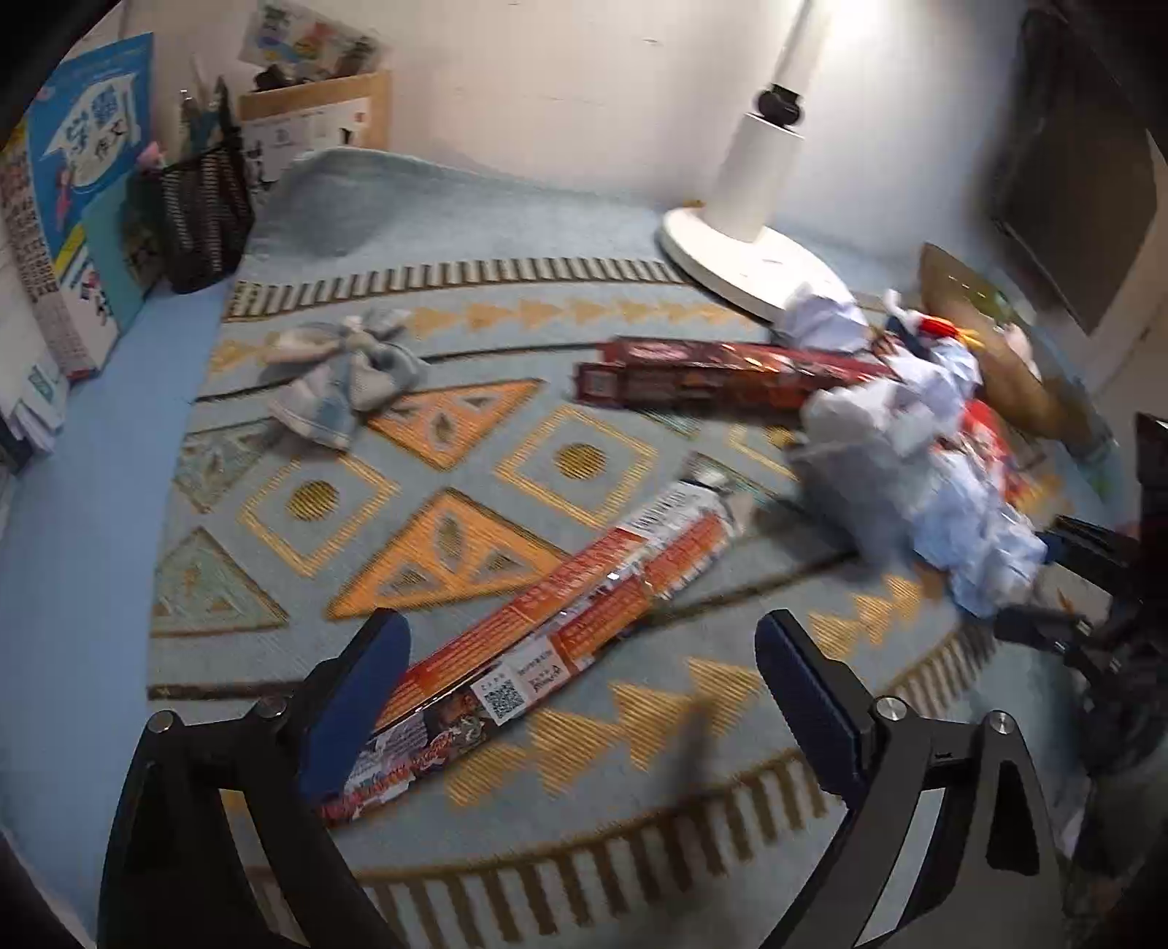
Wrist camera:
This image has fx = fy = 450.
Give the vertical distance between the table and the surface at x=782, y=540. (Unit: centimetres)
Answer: 0 centimeters
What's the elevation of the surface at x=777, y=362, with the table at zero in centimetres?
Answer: 3 centimeters
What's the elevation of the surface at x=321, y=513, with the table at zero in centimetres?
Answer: 0 centimeters
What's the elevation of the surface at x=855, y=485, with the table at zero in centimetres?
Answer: 3 centimeters
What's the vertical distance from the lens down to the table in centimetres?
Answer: 13 centimeters
